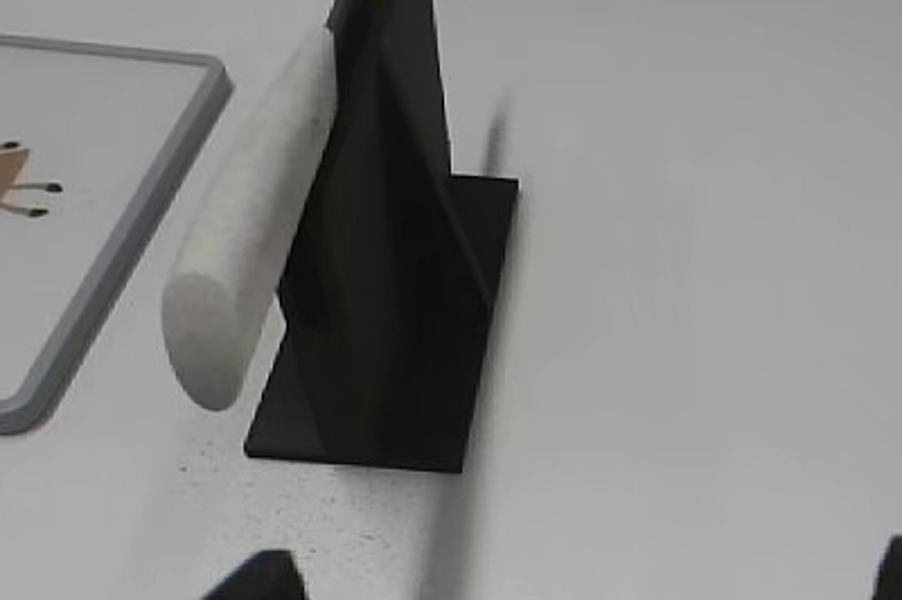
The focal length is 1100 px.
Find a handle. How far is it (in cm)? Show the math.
Pixel: (242, 215)
Edge pixels: (201, 196), (297, 229)
Apparent size = √((297 − 201)² + (229 − 196)²) = 102 px
Physical size ≈ 2.5 cm
Distance from the camera = focal length × physical size / apparent size = 1100 × 2.5 / 102 = 27.0 cm
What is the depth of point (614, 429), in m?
0.414
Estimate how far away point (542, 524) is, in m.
0.387
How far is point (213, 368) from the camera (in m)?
0.252
